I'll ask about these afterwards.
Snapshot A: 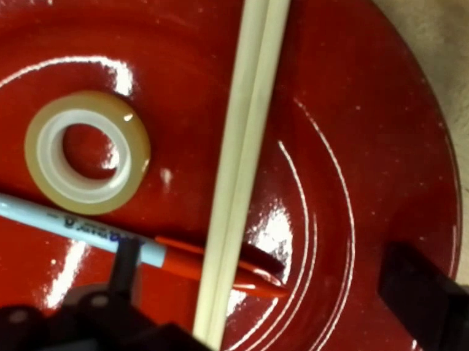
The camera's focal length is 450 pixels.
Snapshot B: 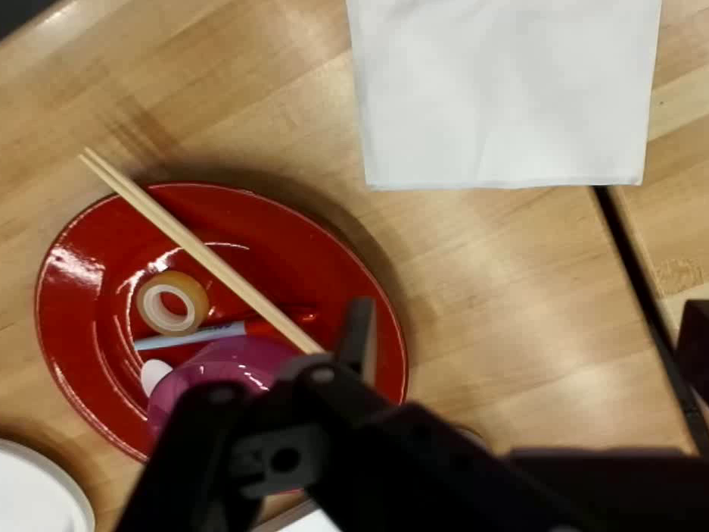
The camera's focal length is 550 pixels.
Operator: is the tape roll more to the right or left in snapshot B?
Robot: left
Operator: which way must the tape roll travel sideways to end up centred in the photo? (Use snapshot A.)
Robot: right
